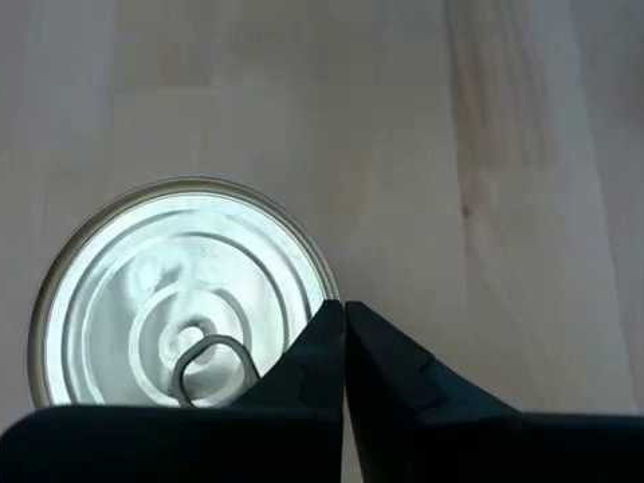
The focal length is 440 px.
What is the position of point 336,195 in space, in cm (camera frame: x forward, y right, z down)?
(15.9, 0.5, -1.7)

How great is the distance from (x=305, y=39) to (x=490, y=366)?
0.140m

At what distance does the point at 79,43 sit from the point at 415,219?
0.525 ft

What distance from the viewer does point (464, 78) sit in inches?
6.60

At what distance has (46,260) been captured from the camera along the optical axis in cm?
16.0

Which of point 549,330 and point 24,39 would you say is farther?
point 24,39

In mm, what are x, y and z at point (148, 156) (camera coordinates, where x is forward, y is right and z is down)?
(167, -69, -34)

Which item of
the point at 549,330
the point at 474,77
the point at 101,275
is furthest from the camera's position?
the point at 474,77

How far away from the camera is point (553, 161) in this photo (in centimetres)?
15.9

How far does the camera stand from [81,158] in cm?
16.8

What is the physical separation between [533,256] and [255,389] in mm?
122

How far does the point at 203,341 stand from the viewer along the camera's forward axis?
0.111m

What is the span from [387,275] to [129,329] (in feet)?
0.277

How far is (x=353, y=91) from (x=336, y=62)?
0.015m

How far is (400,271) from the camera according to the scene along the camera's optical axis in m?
0.152

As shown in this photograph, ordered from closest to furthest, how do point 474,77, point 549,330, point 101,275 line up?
point 101,275
point 549,330
point 474,77

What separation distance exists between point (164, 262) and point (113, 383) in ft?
0.110

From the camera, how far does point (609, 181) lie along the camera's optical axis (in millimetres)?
157

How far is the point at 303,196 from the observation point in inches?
6.29

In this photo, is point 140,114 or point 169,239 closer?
point 169,239

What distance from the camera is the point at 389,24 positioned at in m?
0.174

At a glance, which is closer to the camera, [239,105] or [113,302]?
[113,302]

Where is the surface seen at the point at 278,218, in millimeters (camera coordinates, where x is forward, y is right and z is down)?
(114, -12, -6)
